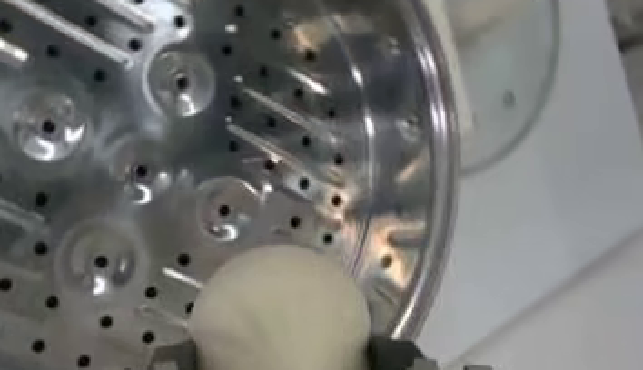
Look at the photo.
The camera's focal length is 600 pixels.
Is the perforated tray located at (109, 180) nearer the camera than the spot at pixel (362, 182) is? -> Yes
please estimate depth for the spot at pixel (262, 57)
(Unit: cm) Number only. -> 34.0
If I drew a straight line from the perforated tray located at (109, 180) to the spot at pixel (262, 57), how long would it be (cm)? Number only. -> 11.0
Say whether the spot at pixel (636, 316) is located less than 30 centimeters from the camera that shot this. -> No
